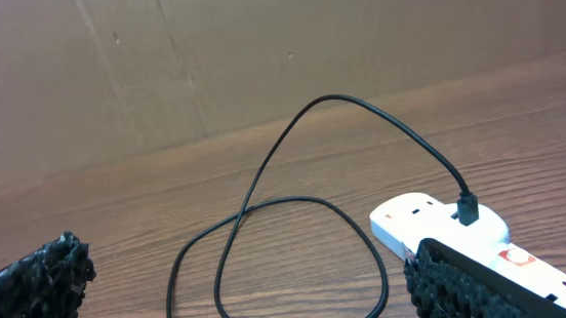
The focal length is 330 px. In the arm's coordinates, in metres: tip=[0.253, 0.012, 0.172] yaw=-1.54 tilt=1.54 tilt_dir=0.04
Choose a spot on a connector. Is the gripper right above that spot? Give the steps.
Connector: pixel (468, 201)
Going straight down, the gripper lands: below the image
Error right in the image ≈ 0.121 m
Error up in the image ≈ 0.114 m
Image right, in the arm's axes = (cos(yaw), sin(yaw)) = (cos(-1.54), sin(-1.54)) = (0.031, -1.000)
Image up, in the arm's axes = (-sin(yaw), cos(yaw)) = (1.000, 0.031)
Move = error right · image right + error up · image up = 0.121 · (0.031, -1.000) + 0.114 · (1.000, 0.031) = (0.118, -0.117) m
Goal = tip + move = (0.253, 0.012) + (0.118, -0.117) = (0.371, -0.105) m
Distance to move = √(0.118² + (-0.117)²) = 0.166 m
Lined up (within 0.02 m)? 0.166 ≥ 0.02, so no
